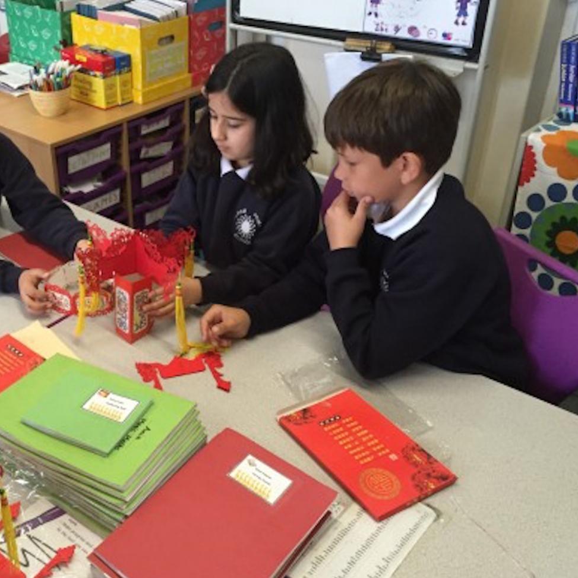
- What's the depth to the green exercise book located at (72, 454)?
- About 1.23 meters
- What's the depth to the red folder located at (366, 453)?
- About 1.31 meters
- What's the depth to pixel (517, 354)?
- About 1.52 meters
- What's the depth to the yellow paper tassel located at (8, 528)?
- About 1.16 meters
